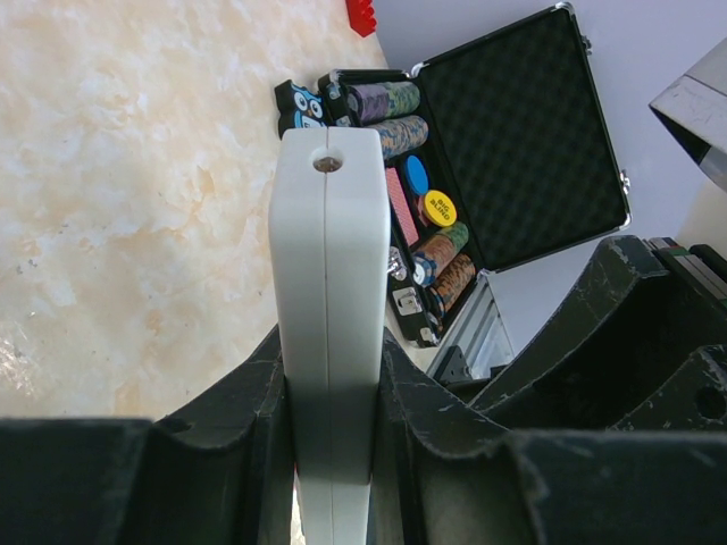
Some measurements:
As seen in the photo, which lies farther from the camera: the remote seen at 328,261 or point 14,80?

point 14,80

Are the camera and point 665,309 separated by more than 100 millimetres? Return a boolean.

true

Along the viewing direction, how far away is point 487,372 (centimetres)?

about 72.1 centimetres

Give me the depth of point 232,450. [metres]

about 0.054 metres

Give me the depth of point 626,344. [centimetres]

about 16.2 centimetres

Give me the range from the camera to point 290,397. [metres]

about 0.099 metres

